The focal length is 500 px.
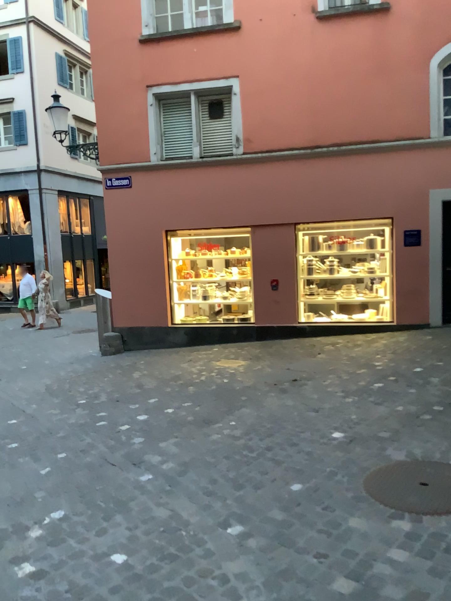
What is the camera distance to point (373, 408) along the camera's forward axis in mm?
4531

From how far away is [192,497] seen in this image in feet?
10.4

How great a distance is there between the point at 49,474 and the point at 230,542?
180 cm

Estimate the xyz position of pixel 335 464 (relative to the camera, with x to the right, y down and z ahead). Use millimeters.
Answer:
(768, 1179, 3453)

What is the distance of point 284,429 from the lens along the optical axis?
4.25 meters

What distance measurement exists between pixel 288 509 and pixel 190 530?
581 mm

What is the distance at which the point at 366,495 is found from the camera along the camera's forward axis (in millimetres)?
2988

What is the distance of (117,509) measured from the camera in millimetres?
3088

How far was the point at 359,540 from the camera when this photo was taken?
2.53m

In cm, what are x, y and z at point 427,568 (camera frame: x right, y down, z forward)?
(91, 123, 225)

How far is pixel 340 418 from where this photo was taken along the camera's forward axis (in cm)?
439

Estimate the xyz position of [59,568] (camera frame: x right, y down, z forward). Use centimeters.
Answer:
(-82, 136, 249)

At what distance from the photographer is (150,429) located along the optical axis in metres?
4.68

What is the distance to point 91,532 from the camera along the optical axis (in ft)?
9.25
